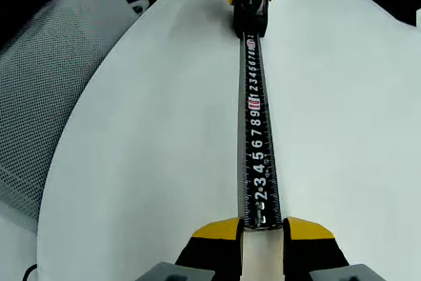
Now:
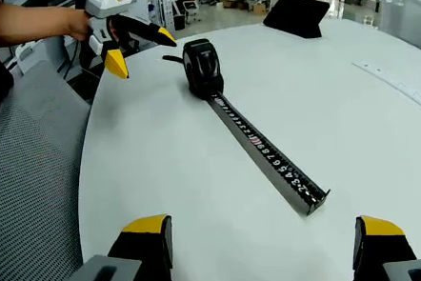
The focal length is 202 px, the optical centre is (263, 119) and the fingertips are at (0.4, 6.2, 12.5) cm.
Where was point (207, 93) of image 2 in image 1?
[242, 30]
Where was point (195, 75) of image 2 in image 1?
[238, 8]
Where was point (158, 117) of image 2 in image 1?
[186, 42]
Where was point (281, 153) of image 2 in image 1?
[270, 135]
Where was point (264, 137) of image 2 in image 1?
[266, 105]
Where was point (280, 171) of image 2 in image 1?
[251, 156]
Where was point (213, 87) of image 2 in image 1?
[253, 26]
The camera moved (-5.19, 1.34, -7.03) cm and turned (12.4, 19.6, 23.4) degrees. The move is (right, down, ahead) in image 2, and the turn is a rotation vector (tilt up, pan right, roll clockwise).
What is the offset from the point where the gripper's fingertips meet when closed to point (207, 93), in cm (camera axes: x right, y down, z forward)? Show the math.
Same point in image 1: (242, 30)
Lens distortion: small
Corrected for the turn = (242, 30) rotated by (-12.4, -19.6, -23.4) degrees = (144, 101)
Parallax in x = 144 - 207 = -63 px
Pixels from centre = 144 - 263 = -119 px
Depth = (focal length * move right - pixels from centre * move ahead) / parallax = (202 * (-5.19) - (-119) * (-7.03)) / (-63) = (-1048.38 - 836.57) / (-63) = -1884.95 / (-63) = 29.9 cm
Right of the camera ≈ -8.7 cm
Down from the camera ≈ -3.9 cm
Offset = (right, down, depth) - fingertips = (-8.7, -3.9, 29.9) - (0.4, 6.2, 12.5) = (-9.1, -10.1, 17.4) cm
Would the fingertips close on that exact spot? no
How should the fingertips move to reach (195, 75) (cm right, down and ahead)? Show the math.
Same point in image 1: (238, 8)
Lens distortion: large, but it mostly cancels out here
Corrected for the turn = (238, 8) rotated by (-12.4, -19.6, -23.4) degrees = (131, 81)
Parallax in x = 131 - 195 = -64 px
Pixels from centre = 131 - 263 = -132 px
Depth = (focal length * move right - pixels from centre * move ahead) / parallax = (202 * (-5.19) - (-132) * (-7.03)) / (-64) = (-1048.38 - 927.96) / (-64) = -1976.34 / (-64) = 30.9 cm
Right of the camera ≈ -11.0 cm
Down from the camera ≈ -7.1 cm
Offset = (right, down, depth) - fingertips = (-11.0, -7.1, 30.9) - (0.4, 6.2, 12.5) = (-11.4, -13.3, 18.4) cm
Would the fingertips close on that exact spot? no
